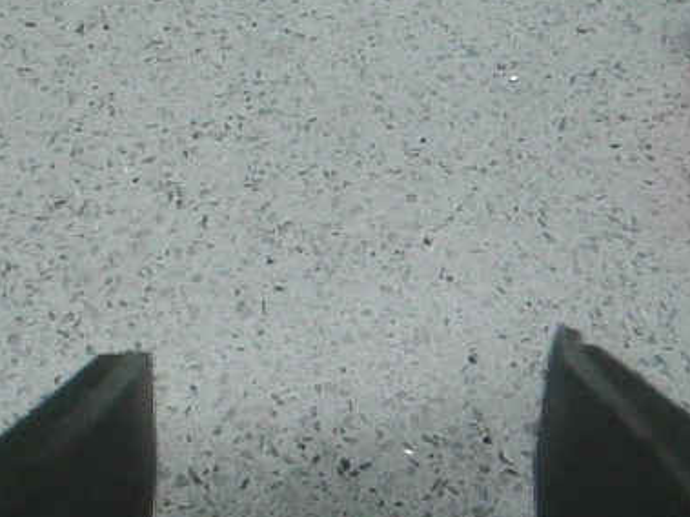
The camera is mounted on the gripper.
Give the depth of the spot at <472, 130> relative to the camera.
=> 250 millimetres
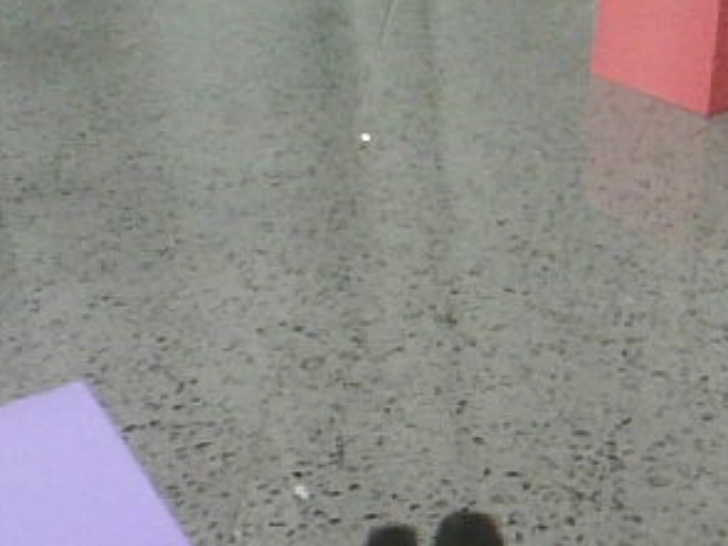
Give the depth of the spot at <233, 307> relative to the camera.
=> 343 millimetres
